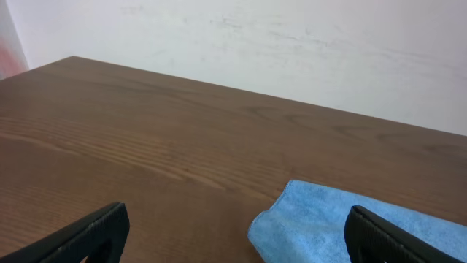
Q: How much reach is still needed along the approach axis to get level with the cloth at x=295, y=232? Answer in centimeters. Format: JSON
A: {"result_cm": 11.9}
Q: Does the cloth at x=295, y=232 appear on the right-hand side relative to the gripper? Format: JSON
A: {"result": true}
